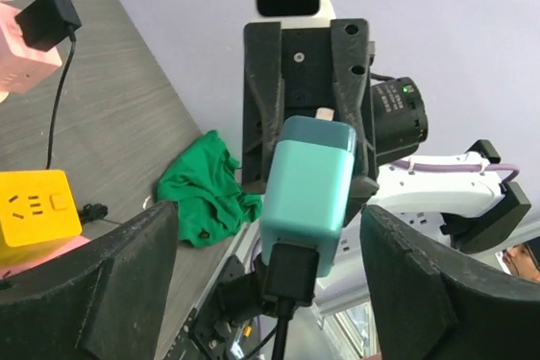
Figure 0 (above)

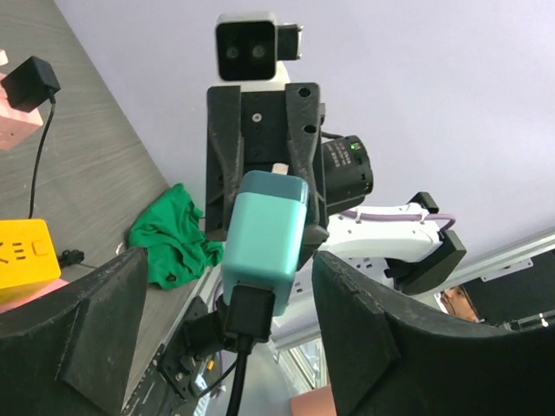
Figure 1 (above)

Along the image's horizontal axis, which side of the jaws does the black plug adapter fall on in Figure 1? Left.
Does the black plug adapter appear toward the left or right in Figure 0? Left.
